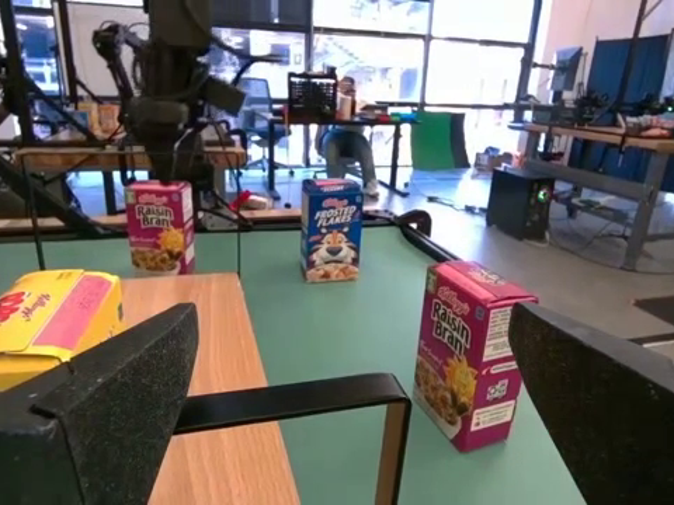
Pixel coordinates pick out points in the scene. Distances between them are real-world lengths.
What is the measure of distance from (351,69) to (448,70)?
1032 millimetres

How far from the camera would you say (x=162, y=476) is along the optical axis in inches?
9.27

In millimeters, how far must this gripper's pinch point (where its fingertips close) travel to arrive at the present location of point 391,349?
368

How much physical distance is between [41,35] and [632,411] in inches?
159.09

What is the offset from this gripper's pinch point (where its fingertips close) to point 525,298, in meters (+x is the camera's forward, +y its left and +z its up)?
(0.196, -0.117, -0.012)

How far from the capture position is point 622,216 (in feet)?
11.865

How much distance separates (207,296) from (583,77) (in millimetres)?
5255

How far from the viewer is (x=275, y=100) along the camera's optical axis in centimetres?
412.4

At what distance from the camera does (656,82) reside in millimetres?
4091

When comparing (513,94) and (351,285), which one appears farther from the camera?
(513,94)

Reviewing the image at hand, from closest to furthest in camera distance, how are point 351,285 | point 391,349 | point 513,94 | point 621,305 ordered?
point 391,349 < point 351,285 < point 621,305 < point 513,94

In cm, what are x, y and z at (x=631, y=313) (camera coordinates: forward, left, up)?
(262.6, -166.0, -34.6)

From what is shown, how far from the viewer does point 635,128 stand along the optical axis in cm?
349.1

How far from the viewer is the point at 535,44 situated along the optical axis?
474.2 centimetres

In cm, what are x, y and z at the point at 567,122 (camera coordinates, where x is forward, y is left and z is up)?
(371.8, -185.1, 104.3)

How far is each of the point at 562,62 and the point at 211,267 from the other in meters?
5.025

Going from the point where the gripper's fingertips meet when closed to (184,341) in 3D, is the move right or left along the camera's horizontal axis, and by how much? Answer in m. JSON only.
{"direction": "left", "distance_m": 0.040}

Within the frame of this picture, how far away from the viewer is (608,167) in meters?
3.749

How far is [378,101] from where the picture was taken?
178.09 inches

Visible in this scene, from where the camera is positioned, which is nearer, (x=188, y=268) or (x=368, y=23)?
(x=188, y=268)

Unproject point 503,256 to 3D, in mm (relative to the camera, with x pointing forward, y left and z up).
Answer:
(3368, -1205, -26)

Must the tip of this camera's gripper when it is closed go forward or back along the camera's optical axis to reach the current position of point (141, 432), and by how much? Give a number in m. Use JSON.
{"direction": "back", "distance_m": 0.031}

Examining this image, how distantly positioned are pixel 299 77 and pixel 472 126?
7.271 feet

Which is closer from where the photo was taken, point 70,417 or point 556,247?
point 70,417

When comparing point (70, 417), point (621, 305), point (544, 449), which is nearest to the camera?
point (70, 417)

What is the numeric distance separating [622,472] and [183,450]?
232 millimetres

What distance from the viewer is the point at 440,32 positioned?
14.504 feet
